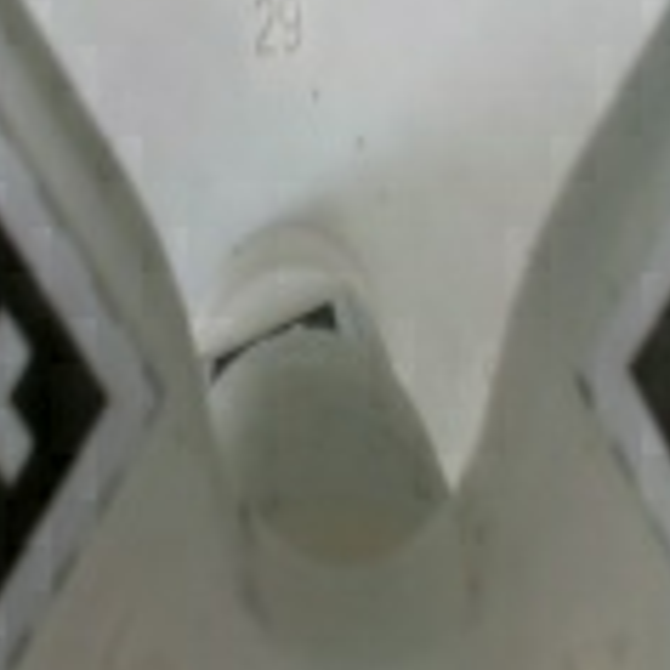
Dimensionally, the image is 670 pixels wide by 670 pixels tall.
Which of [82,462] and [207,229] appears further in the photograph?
[207,229]

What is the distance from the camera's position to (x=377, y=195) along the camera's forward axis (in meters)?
0.176

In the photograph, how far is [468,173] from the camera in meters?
0.177

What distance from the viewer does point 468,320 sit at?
180 millimetres

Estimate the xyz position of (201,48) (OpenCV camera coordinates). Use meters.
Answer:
(-0.025, -0.030, 0.169)

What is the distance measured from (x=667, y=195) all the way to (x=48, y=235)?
37 millimetres

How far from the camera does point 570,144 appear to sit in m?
0.178

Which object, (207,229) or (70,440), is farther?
(207,229)

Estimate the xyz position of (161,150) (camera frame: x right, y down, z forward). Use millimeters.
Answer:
(-33, -20, 170)

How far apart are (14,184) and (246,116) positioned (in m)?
0.121

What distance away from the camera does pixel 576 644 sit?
0.061 meters

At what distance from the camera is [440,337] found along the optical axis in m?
0.180

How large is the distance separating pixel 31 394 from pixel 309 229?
0.403ft

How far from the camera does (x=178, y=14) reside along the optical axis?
6.60 inches

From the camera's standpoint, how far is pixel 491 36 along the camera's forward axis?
0.174 m

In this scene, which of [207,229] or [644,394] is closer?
[644,394]

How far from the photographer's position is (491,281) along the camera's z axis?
0.180 m

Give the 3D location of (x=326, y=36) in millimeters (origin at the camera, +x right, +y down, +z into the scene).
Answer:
(-2, -32, 171)

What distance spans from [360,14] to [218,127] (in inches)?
1.16

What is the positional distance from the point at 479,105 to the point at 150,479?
0.129 m

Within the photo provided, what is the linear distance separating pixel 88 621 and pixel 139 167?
11.9cm
